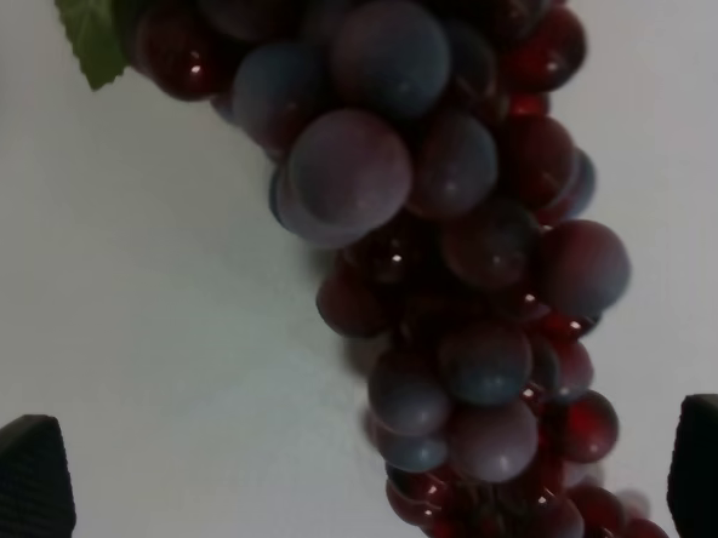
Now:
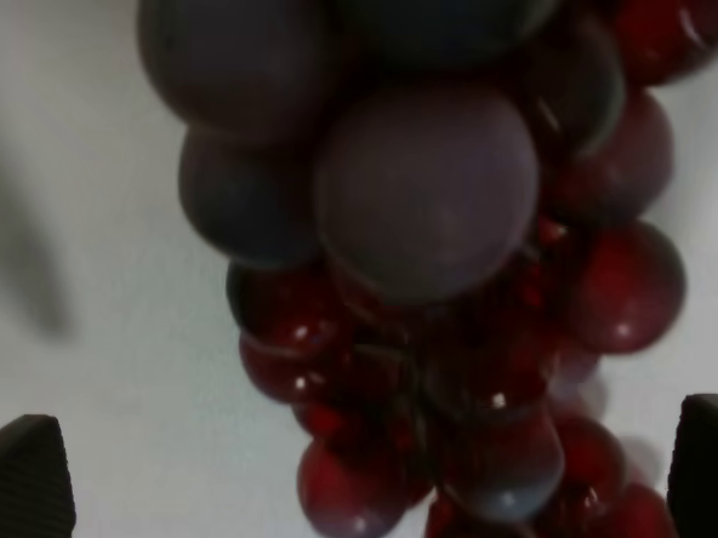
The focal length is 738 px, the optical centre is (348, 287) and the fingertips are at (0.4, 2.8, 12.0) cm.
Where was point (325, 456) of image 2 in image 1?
out of view
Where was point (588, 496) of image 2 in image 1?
[606, 534]
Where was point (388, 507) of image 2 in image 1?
out of view
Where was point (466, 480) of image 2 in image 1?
out of view
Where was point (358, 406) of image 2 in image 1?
[461, 517]
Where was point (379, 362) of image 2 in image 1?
[468, 490]
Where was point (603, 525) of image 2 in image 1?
out of view
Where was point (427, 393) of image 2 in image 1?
[500, 501]
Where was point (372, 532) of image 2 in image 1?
out of view
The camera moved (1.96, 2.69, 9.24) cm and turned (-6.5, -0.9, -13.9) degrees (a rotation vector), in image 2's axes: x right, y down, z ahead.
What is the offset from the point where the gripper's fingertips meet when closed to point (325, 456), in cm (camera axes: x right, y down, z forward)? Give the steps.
Match in image 1: out of view, so can't triangulate
Depth ~ 11.9 cm
Right of the camera = (x - centre x) * depth / focal length = (325 - 348) * 11.9 / 738 = -0.4 cm
Down from the camera = (y - centre y) * depth / focal length = (456 - 287) * 11.9 / 738 = 2.7 cm
From the fingertips = (right, down, depth) - fingertips = (-0.4, 2.7, 11.9) - (0.4, 2.8, 12.0) = (-0.8, -0.1, -0.1) cm
If I closed now, would that point be between the fingertips? yes
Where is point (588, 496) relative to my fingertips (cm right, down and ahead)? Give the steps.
Match in image 1: (606, 534)
Lens distortion: small
With the camera's turn undone = (606, 534) rotated by (6.5, 0.9, 13.9) degrees = (555, 499)
Shift in x = 555 - 588 = -33 px
Pixels from centre = 555 - 348 = 207 px
Depth = (focal length * move right - pixels from centre * move ahead) / shift = (738 * 1.96 - 207 * 9.24) / (-33) = (1446.48 - 1912.68) / (-33) = -466.2 / (-33) = 14.1 cm
Right of the camera = (x - centre x) * depth / focal length = (588 - 348) * 14.1 / 738 = 4.6 cm
Down from the camera = (y - centre y) * depth / focal length = (496 - 287) * 14.1 / 738 = 4.0 cm
From the fingertips = (right, down, depth) - fingertips = (4.6, 4.0, 14.1) - (0.4, 2.8, 12.0) = (4.2, 1.2, 2.1) cm
If I closed now, would that point be between the fingertips? no
